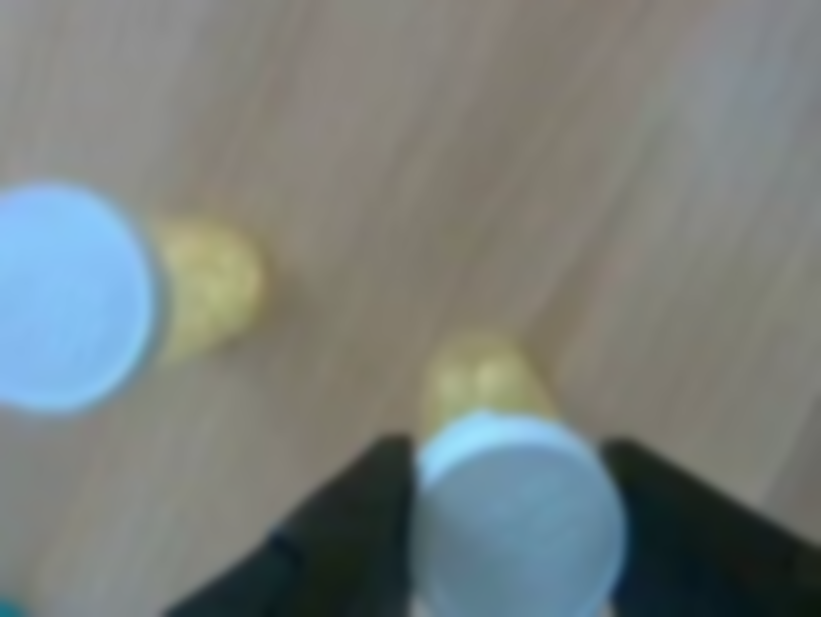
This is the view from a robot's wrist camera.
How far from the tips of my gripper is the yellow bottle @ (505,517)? ~2 centimeters
